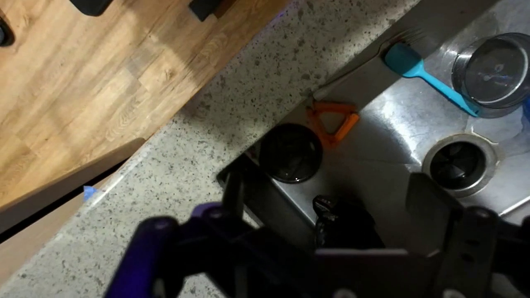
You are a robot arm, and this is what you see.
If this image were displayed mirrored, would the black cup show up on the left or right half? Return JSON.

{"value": "left"}

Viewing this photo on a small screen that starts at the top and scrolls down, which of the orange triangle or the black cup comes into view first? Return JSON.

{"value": "the orange triangle"}

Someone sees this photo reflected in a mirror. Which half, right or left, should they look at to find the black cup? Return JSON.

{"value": "left"}

